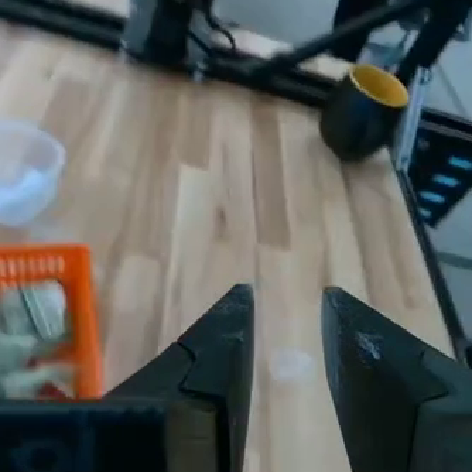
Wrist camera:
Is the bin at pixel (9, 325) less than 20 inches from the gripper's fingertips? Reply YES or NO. YES
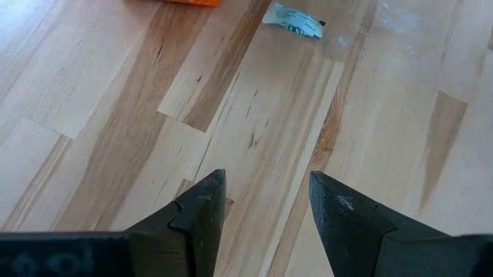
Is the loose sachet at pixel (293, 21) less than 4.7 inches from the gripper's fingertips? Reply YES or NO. NO
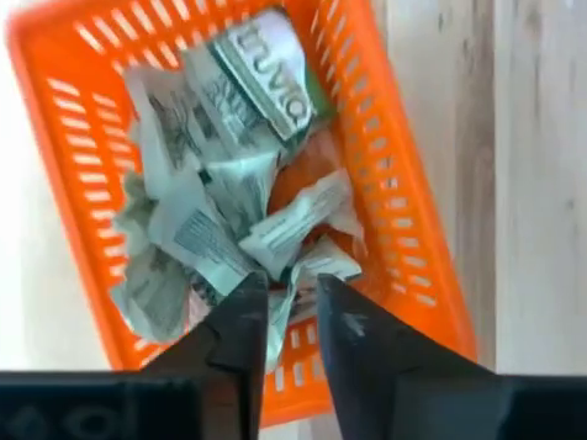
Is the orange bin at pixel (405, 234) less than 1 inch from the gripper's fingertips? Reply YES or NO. NO
